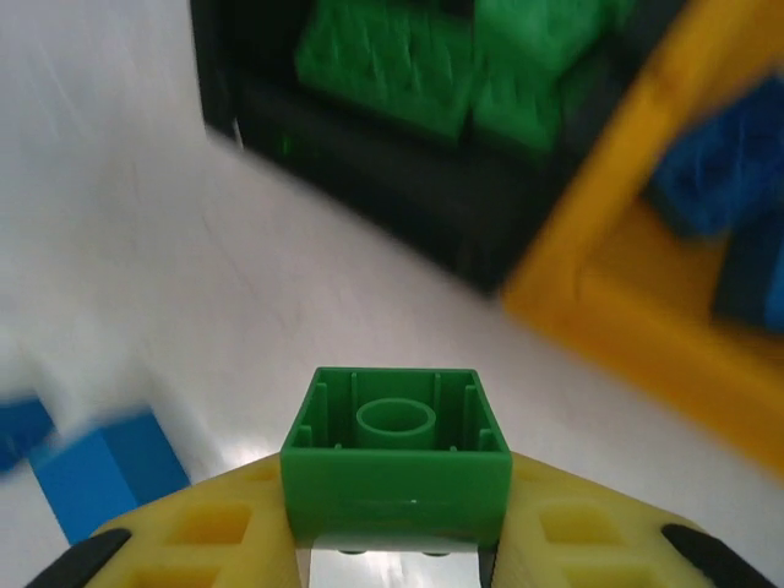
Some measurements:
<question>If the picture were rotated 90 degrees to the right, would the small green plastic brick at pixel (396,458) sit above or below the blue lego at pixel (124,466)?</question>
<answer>Below.</answer>
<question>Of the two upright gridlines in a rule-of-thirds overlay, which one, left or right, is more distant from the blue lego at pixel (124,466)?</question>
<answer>Right.</answer>
